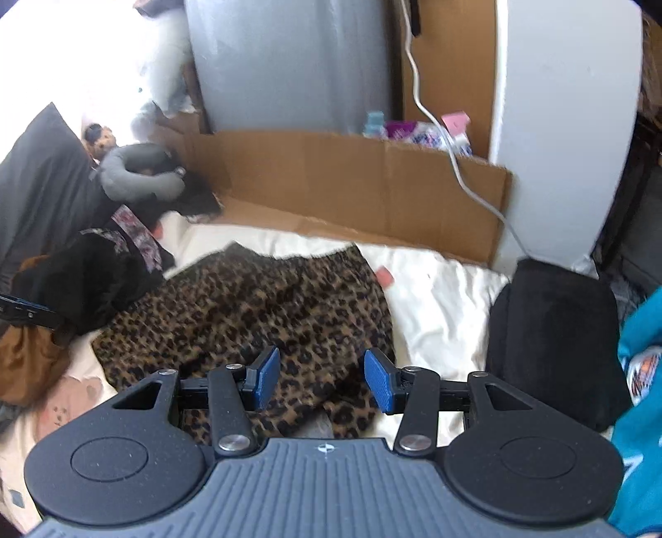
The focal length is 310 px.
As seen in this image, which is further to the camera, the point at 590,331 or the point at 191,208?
the point at 191,208

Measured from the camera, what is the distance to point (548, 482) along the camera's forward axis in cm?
3.6

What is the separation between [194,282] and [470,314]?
1.701 feet

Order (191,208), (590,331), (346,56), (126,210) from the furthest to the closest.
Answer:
1. (191,208)
2. (126,210)
3. (346,56)
4. (590,331)

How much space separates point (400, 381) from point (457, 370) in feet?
1.178

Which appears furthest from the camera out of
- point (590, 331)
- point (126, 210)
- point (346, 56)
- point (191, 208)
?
point (191, 208)

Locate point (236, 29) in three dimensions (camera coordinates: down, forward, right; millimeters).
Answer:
(-587, 510, -215)

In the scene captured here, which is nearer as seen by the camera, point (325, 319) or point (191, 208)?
point (325, 319)

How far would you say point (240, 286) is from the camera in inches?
20.99

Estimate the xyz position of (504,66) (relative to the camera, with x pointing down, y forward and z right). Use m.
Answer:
(-0.323, 0.318, 0.261)

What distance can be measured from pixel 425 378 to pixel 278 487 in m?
0.058

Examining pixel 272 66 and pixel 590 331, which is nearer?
pixel 590 331

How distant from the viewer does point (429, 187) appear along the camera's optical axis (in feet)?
1.710

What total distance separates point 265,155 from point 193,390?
724 mm

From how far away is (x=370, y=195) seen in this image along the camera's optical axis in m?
0.615

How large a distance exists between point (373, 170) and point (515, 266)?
0.337 metres

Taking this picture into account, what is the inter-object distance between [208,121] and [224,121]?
2.65 inches

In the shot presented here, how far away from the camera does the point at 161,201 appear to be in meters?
0.715

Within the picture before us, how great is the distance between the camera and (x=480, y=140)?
0.665 metres

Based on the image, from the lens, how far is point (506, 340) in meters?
0.406

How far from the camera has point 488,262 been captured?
553mm

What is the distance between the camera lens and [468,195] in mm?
460

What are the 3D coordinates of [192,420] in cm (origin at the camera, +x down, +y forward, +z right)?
(19.6, 37.9, -19.5)
